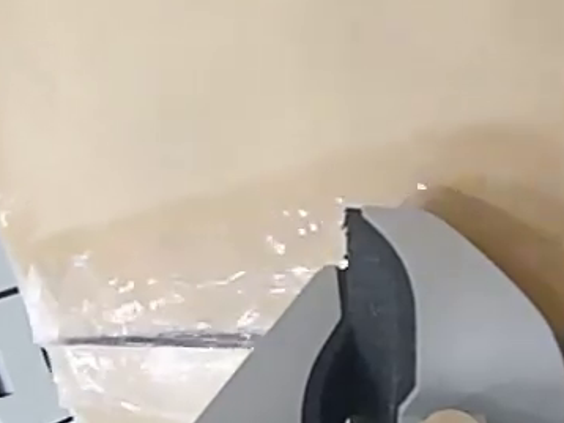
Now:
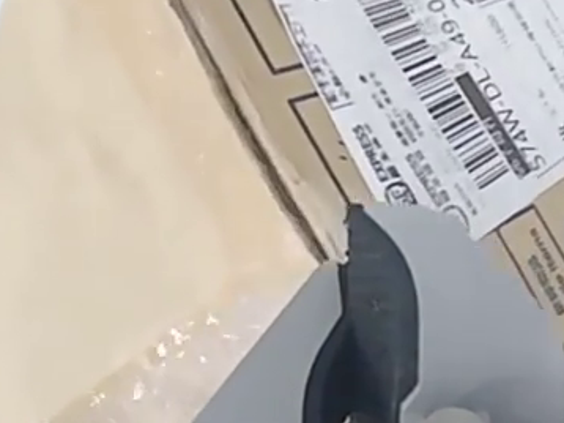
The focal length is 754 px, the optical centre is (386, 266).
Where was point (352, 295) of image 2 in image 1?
on the gripper
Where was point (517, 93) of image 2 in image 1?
out of view
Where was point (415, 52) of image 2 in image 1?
out of view
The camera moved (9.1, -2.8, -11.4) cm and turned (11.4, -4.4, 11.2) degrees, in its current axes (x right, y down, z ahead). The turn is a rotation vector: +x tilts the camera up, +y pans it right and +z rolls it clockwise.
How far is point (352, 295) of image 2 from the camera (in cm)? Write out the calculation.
Same point in image 1: it moves with the camera, so can't triangulate
Estimated depth ≈ 10.9 cm
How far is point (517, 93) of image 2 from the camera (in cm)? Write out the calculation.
Same point in image 1: out of view, so can't triangulate
Estimated depth ≈ 17.4 cm
